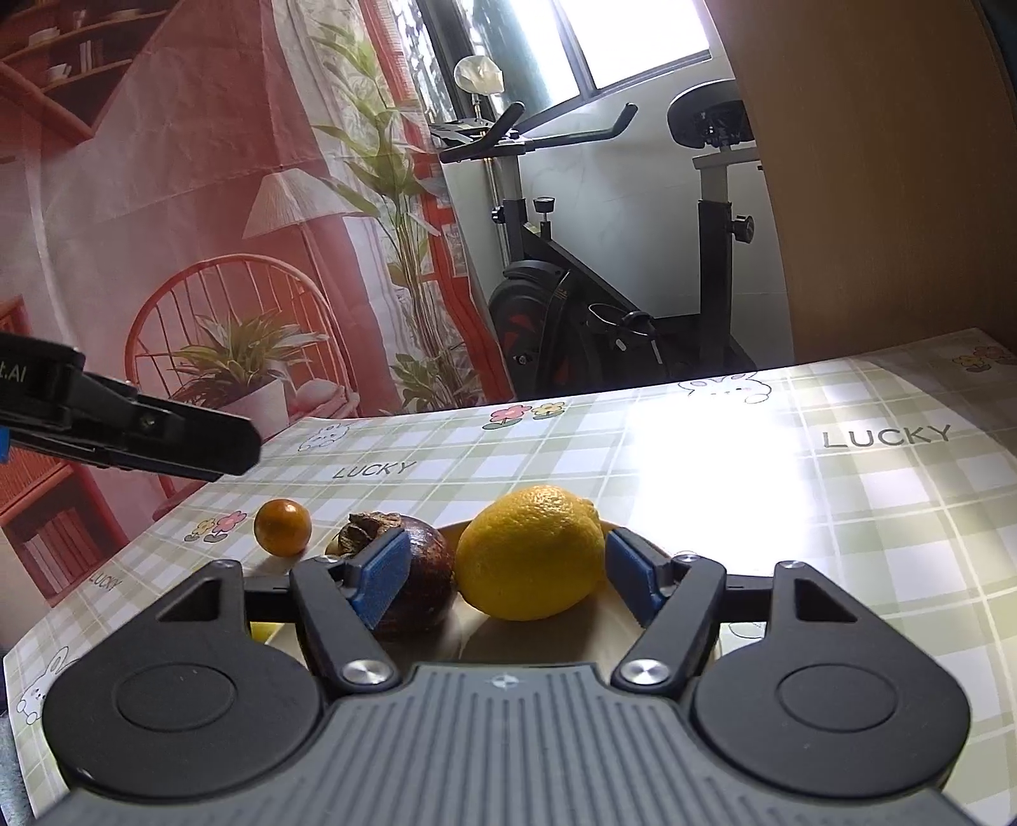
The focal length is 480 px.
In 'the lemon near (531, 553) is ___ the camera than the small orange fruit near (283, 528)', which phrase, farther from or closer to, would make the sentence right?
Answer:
Closer to
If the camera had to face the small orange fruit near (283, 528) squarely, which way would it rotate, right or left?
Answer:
Left
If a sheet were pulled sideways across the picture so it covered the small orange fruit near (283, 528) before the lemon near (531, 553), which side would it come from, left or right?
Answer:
Left
